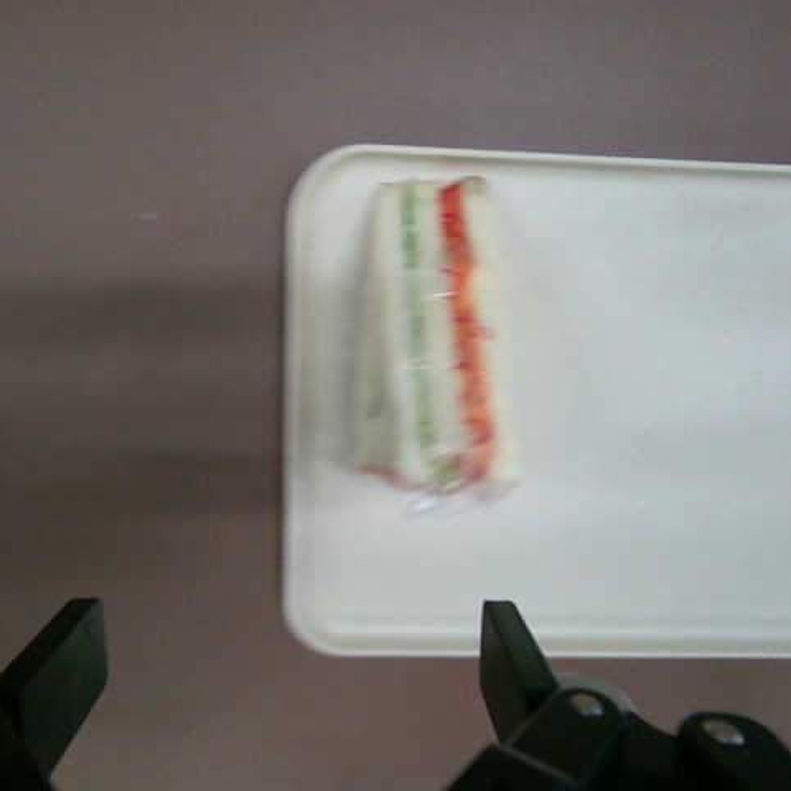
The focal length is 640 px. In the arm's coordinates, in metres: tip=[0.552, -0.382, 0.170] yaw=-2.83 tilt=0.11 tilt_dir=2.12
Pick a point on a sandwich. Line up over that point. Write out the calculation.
Sandwich: at (437, 346)
Going straight down, the gripper lands at: (311, 418)
Error right in the picture: about 0.054 m
Error up in the picture: about 0.047 m
Picture right, in the arm's axes = (cos(yaw), sin(yaw)) = (cos(-2.83), sin(-2.83)) = (-0.952, -0.307)
Picture up, in the arm's axes = (-sin(yaw), cos(yaw)) = (0.307, -0.952)
Move = error right * picture right + error up * picture up = 0.054 * (-0.952, -0.307) + 0.047 * (0.307, -0.952) = (-0.037, -0.061) m
New position = tip + move = (0.552, -0.382) + (-0.037, -0.061) = (0.515, -0.443) m
Distance to move = sqrt((-0.037)^2 + (-0.061)^2) = 0.071 m
Already lined up (within 0.02 m)? 0.071 >= 0.02, so no
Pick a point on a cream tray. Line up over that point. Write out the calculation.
Cream tray: at (671, 414)
Going straight down, the gripper lands at: (311, 418)
Error right in the picture: about 0.191 m
Error up in the picture: about -0.004 m
Picture right, in the arm's axes = (cos(yaw), sin(yaw)) = (cos(-2.83), sin(-2.83)) = (-0.952, -0.307)
Picture up, in the arm's axes = (-sin(yaw), cos(yaw)) = (0.307, -0.952)
Move = error right * picture right + error up * picture up = 0.191 * (-0.952, -0.307) + (-0.004) * (0.307, -0.952) = (-0.183, -0.055) m
New position = tip + move = (0.552, -0.382) + (-0.183, -0.055) = (0.369, -0.437) m
Distance to move = sqrt((-0.183)^2 + (-0.055)^2) = 0.191 m
Already lined up (within 0.02 m)? 0.191 >= 0.02, so no
